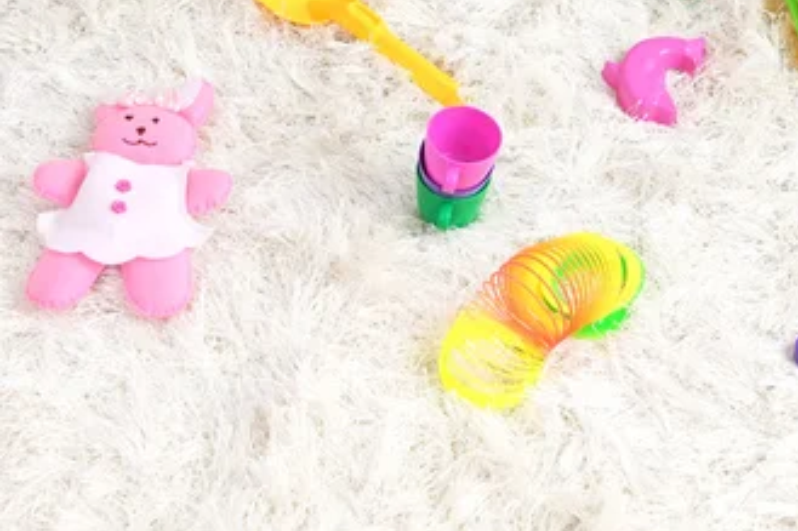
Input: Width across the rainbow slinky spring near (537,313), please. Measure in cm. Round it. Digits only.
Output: 7
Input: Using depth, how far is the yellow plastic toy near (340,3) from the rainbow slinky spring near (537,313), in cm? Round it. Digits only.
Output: 35
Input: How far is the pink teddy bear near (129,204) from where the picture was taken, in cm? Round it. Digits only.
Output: 196
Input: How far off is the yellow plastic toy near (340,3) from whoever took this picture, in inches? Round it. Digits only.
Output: 84
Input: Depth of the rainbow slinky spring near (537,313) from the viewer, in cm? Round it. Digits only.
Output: 189
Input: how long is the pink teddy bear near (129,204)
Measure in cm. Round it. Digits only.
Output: 19
